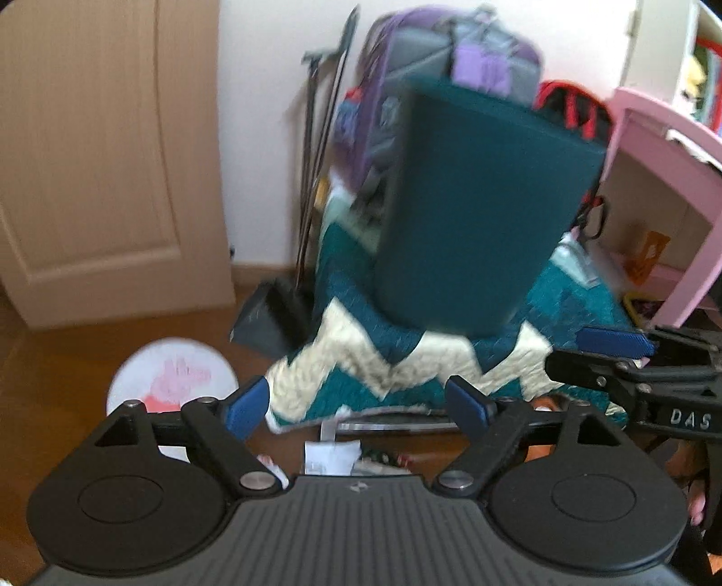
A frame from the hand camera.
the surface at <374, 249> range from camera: 56 cm
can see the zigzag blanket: Yes
